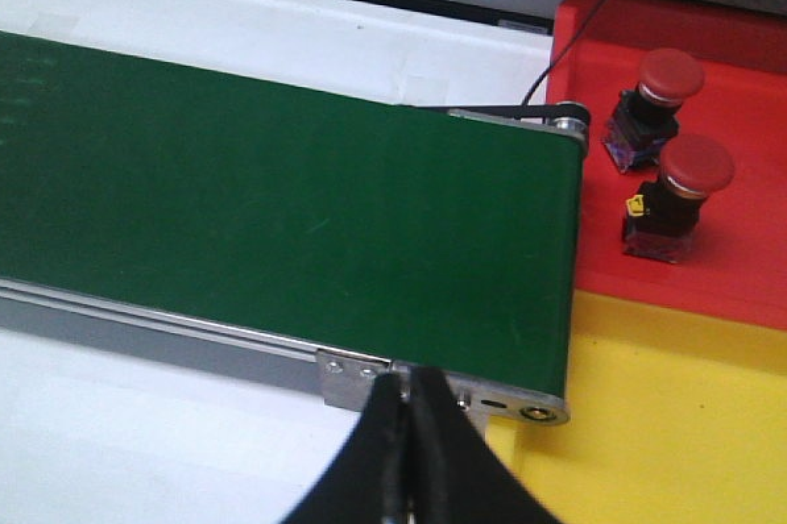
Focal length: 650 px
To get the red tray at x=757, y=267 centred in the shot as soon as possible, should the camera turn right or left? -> right
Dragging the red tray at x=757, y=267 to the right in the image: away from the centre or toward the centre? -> away from the centre
